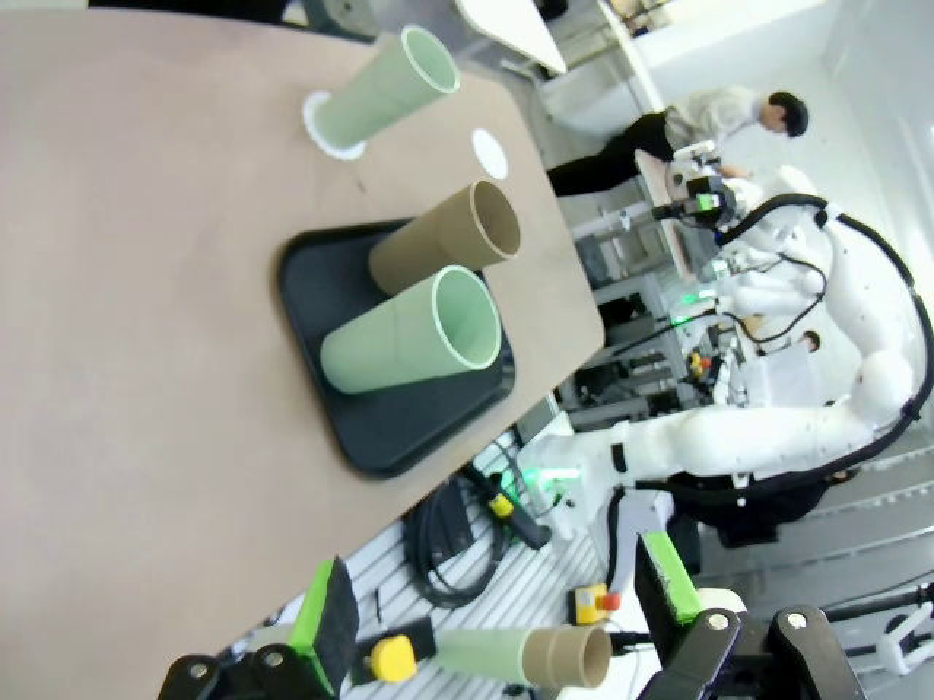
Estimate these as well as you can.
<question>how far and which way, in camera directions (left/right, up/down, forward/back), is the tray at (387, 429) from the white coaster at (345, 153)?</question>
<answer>2.5 inches right, 12.6 inches down and 1.9 inches back</answer>
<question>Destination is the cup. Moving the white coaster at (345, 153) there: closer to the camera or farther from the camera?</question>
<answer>closer</answer>
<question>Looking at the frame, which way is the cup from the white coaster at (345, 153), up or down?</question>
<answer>down</answer>
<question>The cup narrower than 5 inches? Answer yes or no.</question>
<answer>yes</answer>
